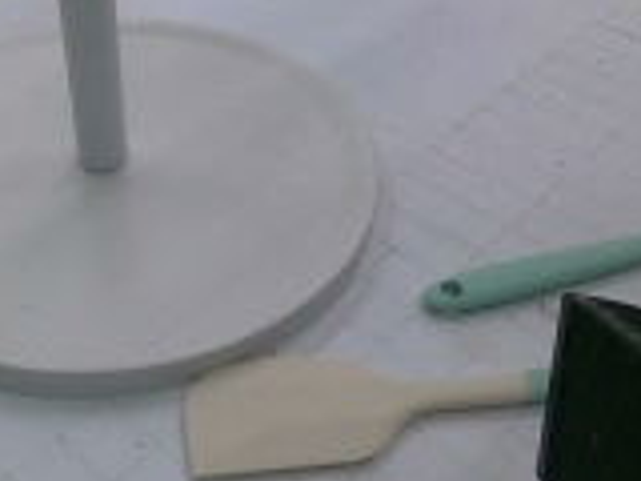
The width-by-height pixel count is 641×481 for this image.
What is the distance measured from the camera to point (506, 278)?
31.0 cm

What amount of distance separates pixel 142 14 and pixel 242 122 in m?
0.11

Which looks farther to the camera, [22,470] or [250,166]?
[250,166]

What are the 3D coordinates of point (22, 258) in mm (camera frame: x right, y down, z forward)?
(-102, 6, 287)

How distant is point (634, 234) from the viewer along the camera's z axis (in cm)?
33.3

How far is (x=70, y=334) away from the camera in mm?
265

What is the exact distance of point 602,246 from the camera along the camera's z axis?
325 mm

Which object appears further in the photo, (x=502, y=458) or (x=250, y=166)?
(x=250, y=166)

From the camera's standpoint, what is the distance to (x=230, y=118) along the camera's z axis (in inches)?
13.97

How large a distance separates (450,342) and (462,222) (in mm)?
60

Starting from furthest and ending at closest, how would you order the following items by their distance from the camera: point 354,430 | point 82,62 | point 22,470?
point 82,62 → point 354,430 → point 22,470

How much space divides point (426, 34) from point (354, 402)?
0.23 meters

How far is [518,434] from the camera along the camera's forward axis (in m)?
0.27

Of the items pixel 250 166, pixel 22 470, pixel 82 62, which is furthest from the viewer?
pixel 250 166

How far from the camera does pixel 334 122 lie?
35.9cm

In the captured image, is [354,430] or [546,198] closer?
[354,430]

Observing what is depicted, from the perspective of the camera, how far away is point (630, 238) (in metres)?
0.33

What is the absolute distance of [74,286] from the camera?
0.920 ft

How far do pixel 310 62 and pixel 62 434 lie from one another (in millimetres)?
224

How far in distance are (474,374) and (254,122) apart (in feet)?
0.45

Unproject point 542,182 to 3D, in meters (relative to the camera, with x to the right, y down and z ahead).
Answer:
(0.084, -0.022, 0.359)

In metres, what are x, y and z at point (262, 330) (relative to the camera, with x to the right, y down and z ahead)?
(-0.019, 0.029, 0.276)

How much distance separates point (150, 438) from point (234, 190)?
0.11 m
